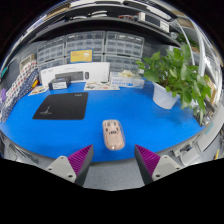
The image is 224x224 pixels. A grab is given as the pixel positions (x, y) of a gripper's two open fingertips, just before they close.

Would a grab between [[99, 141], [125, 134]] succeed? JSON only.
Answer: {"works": true}

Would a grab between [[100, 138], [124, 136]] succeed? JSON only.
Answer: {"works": true}

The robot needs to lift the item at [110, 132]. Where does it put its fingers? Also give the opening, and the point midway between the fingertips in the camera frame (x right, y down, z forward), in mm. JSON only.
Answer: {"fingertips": [[99, 134], [124, 133]], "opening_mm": 74, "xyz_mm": [0, 68, 257]}

